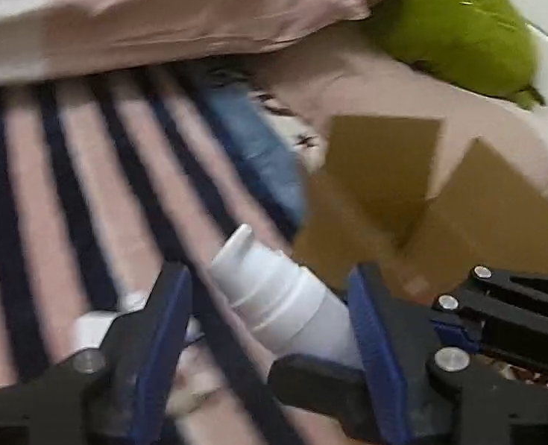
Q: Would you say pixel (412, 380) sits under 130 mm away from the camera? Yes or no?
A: Yes.
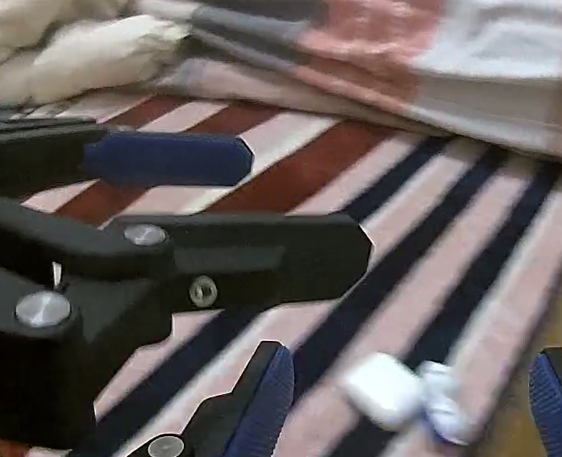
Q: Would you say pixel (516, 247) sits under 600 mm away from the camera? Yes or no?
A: Yes.
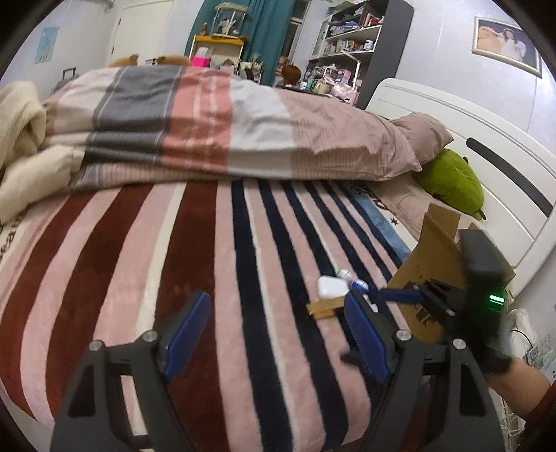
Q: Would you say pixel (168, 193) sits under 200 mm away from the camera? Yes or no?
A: No.
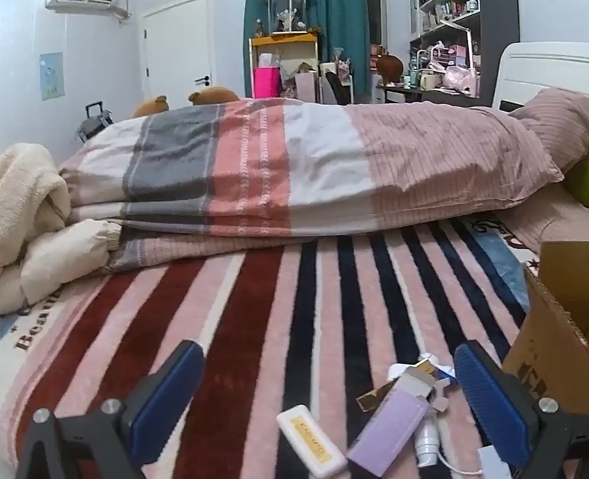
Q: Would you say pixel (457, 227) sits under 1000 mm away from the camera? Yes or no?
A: Yes.
